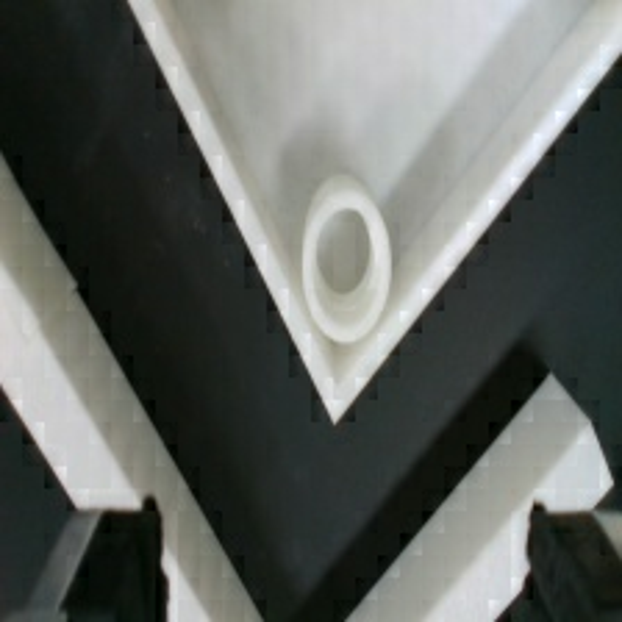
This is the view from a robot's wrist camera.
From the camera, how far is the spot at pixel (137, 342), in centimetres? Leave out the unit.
19.4

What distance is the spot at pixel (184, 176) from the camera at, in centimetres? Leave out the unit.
18.2

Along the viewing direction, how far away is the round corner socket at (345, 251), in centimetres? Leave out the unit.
18.7

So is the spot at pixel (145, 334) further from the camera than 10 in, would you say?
no

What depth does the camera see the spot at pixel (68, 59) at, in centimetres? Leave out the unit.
17.3

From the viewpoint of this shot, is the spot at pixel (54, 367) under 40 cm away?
yes

